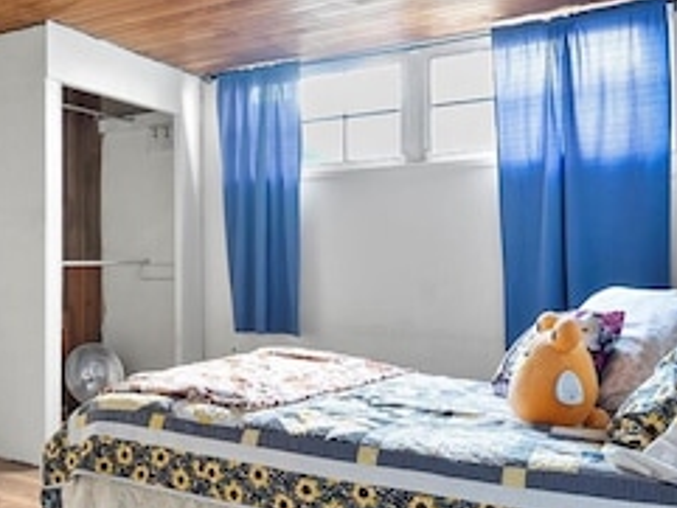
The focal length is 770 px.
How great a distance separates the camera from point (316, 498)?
212 cm

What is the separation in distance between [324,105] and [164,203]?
3.77 feet

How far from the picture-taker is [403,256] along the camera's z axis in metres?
4.57

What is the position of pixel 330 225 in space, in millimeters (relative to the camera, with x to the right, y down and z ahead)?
(-86, -168, 4718)

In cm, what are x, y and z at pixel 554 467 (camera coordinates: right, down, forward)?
(47, 49, 197)

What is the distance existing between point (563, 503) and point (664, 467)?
0.72ft

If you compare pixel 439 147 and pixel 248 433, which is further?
pixel 439 147

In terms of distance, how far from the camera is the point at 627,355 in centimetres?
261

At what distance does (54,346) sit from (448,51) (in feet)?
8.75

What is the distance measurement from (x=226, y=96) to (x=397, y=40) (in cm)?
112

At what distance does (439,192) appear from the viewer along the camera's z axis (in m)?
4.51

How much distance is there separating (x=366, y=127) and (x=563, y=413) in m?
2.60

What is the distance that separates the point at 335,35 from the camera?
4211mm

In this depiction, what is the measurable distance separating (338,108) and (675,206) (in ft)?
5.82

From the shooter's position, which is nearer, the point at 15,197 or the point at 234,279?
the point at 15,197

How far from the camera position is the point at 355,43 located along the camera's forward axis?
14.4ft

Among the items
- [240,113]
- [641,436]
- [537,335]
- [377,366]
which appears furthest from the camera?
[240,113]

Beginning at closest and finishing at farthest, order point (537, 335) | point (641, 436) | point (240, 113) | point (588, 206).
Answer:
point (641, 436)
point (537, 335)
point (588, 206)
point (240, 113)

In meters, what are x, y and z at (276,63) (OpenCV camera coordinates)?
(-0.40, -1.16, 4.73)

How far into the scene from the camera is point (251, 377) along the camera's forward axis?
2797mm

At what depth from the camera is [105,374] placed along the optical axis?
3.99 metres

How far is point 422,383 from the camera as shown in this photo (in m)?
3.11

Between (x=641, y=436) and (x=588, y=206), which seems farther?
(x=588, y=206)
